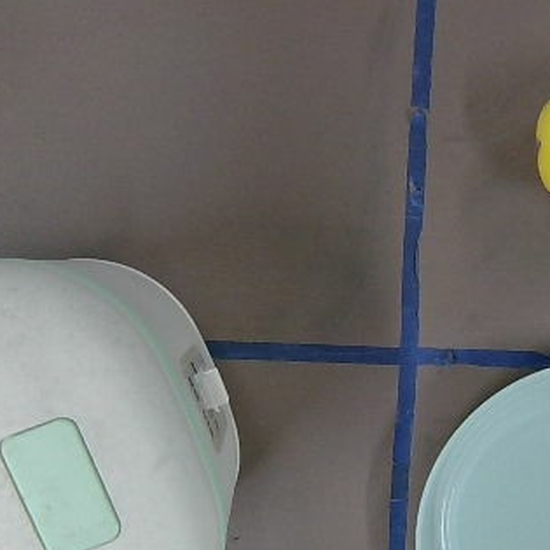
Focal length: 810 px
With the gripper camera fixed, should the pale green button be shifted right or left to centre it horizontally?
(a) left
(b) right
b
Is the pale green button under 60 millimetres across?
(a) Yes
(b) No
a
